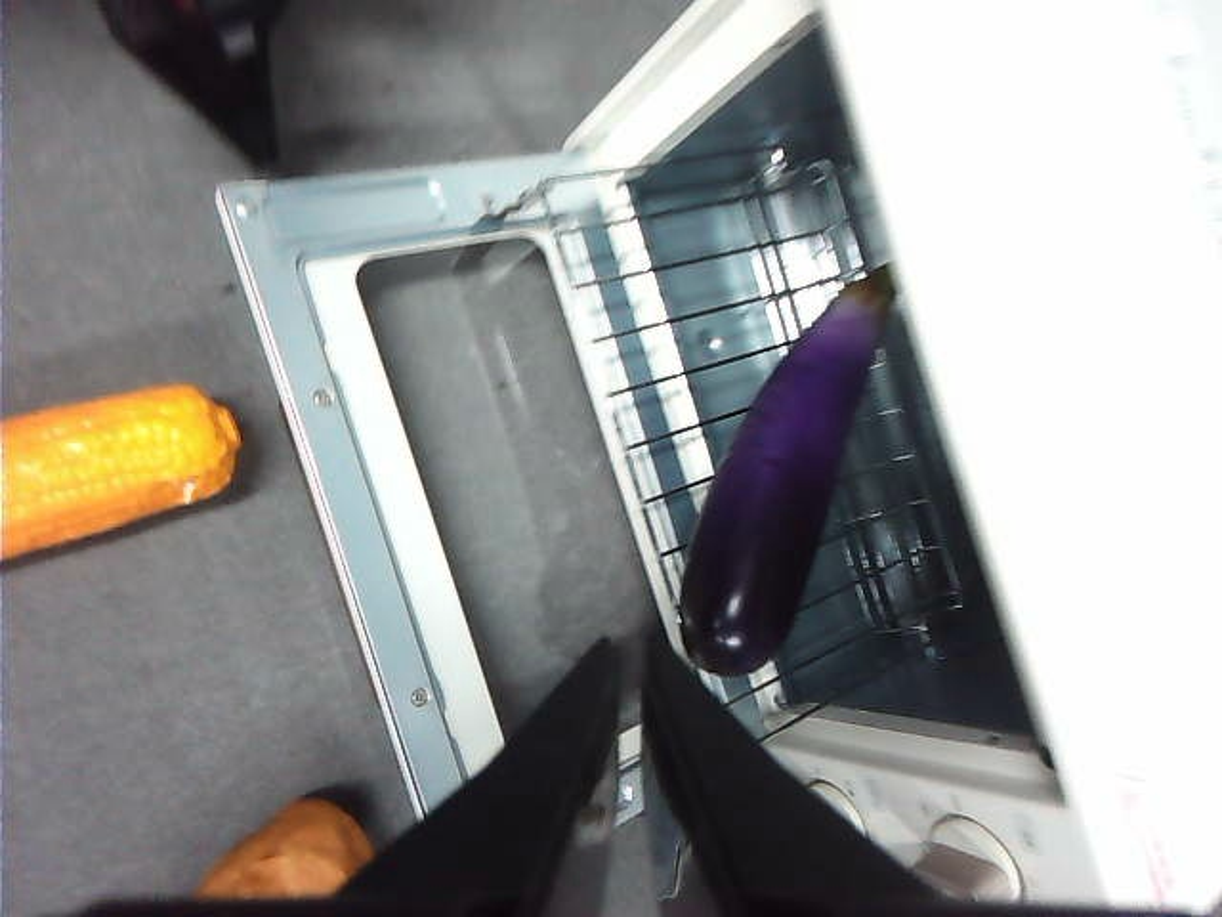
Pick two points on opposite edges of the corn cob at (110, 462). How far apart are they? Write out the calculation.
Actual size ≈ 4.4 cm
Opposite edges: (93, 400), (127, 522)
Size in the image = √((127 - 93)² + (522 - 400)²) = 127 px
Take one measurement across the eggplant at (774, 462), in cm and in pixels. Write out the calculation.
Actual size ≈ 4.5 cm
Opposite edges: (732, 449), (836, 481)
Size in the image = √((836 - 732)² + (481 - 449)²) = 109 px
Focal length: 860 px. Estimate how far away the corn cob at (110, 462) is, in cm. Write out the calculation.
Depth = focal length · actual size / size in the image = 860 · 4.4 / 127 = 29.8 cm
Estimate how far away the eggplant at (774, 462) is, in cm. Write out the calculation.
Depth = focal length · actual size / size in the image = 860 · 4.5 / 109 = 35.5 cm
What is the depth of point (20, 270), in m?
0.323
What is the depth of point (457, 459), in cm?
39.6
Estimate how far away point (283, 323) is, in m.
0.314
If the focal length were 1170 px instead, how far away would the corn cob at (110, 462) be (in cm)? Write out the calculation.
Depth = focal length · actual size / size in the image = 1170 · 4.4 / 127 = 40.5 cm
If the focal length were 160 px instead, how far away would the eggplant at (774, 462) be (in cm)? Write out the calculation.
Depth = focal length · actual size / size in the image = 160 · 4.5 / 109 = 6.6 cm
